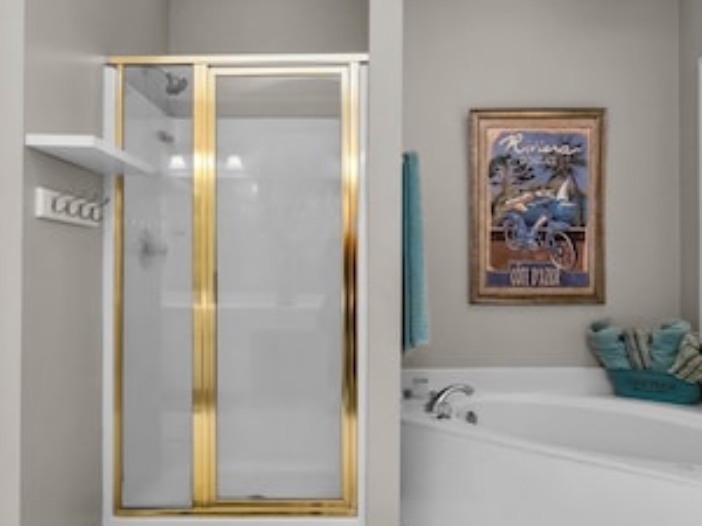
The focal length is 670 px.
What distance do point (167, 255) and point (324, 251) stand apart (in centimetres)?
61

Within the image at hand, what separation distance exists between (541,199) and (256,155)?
150 cm

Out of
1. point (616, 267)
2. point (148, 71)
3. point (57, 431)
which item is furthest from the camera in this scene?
point (616, 267)

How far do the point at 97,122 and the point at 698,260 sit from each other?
2674 mm

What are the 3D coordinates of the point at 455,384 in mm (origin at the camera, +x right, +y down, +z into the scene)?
(504, 586, 3249)

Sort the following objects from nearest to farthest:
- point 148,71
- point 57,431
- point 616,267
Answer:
point 57,431, point 148,71, point 616,267

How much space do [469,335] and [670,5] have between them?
1924 mm

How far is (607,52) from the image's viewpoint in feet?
10.9

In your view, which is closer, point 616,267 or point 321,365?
point 321,365

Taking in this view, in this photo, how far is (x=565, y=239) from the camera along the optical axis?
3.30m

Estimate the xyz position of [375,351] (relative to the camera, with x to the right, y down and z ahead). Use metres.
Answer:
(0.09, 0.32, 2.44)

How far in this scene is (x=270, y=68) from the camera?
8.37 feet

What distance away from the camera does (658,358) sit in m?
3.05

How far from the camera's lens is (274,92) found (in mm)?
2575

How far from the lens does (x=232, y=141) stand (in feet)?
8.47

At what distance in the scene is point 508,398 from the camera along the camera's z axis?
10.6 ft

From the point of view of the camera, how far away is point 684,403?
9.74ft

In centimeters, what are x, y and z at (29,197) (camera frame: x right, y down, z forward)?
(-93, -19, 195)

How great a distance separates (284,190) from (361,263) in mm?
411

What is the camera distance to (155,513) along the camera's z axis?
2.60m

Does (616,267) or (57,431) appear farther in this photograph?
(616,267)

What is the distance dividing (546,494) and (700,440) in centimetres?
81

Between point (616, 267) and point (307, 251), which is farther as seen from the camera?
point (616, 267)
